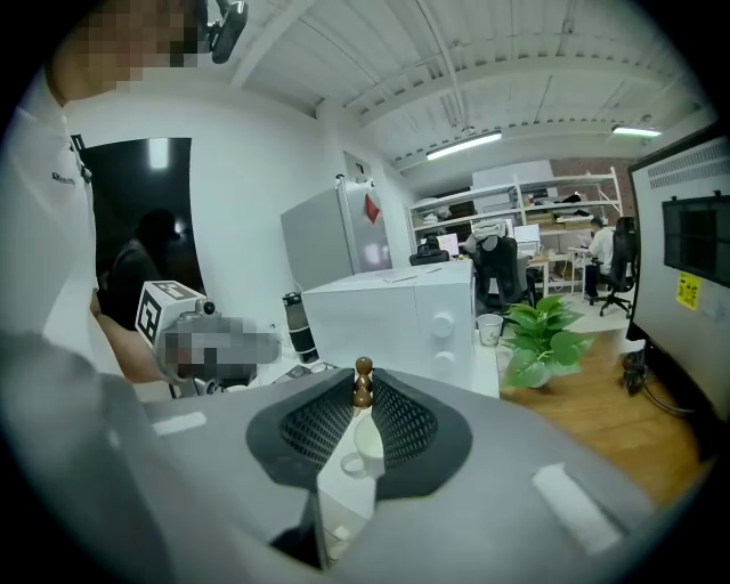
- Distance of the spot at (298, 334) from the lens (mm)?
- 561 millimetres
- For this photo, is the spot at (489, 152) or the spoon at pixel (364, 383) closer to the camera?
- The spoon at pixel (364, 383)
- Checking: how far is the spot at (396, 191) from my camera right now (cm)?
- 290.1 centimetres
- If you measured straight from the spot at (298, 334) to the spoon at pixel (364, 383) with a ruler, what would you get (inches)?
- 20.6 inches
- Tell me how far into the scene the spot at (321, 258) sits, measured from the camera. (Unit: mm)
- 998 millimetres
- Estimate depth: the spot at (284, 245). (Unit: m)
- 1.132 metres
